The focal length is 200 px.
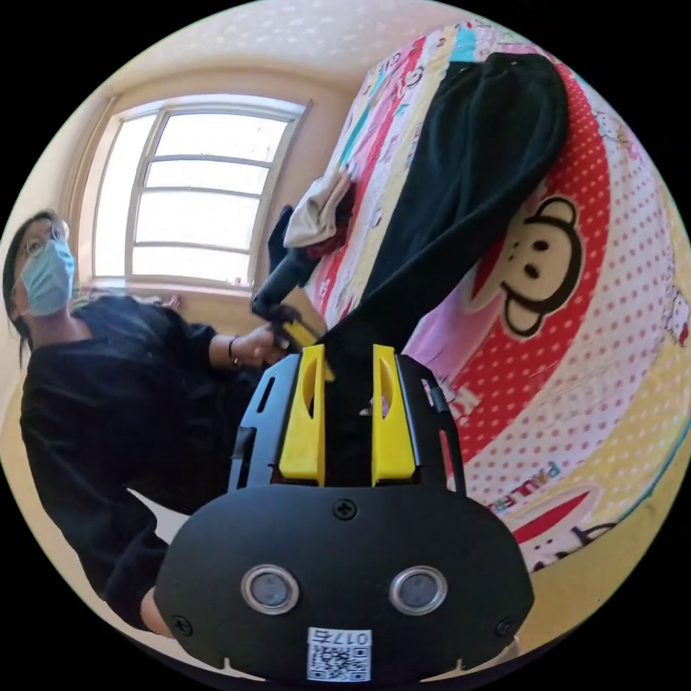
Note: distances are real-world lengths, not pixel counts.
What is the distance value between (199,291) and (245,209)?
89.6 cm

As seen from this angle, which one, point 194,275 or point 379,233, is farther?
point 194,275

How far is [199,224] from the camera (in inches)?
57.27

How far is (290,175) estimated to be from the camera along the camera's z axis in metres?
1.34

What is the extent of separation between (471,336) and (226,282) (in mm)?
2175

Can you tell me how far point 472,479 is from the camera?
216 millimetres

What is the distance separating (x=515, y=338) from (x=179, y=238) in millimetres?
2448

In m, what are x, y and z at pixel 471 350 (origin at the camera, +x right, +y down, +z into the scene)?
(0.183, 0.005, 0.261)

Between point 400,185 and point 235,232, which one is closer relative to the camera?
point 400,185

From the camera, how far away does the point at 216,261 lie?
171.1cm

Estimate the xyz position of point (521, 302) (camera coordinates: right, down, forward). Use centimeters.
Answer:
(22.3, -5.7, 19.8)

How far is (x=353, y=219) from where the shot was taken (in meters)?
0.67

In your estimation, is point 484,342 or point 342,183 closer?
point 484,342

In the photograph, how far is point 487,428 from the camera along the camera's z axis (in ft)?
0.72

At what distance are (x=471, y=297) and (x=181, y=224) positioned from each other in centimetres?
235.7

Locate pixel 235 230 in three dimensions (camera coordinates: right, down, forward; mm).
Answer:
(-1059, -1120, 1628)

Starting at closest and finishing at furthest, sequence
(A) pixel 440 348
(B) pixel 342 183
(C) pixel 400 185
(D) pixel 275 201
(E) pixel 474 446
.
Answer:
(E) pixel 474 446 < (A) pixel 440 348 < (C) pixel 400 185 < (B) pixel 342 183 < (D) pixel 275 201

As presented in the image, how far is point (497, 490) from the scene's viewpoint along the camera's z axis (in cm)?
17.9

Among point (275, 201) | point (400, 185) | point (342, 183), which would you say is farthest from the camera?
point (275, 201)

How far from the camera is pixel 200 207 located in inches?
53.74

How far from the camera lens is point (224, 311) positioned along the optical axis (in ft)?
6.16

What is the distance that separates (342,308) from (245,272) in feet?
5.55

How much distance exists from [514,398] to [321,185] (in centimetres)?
88.5
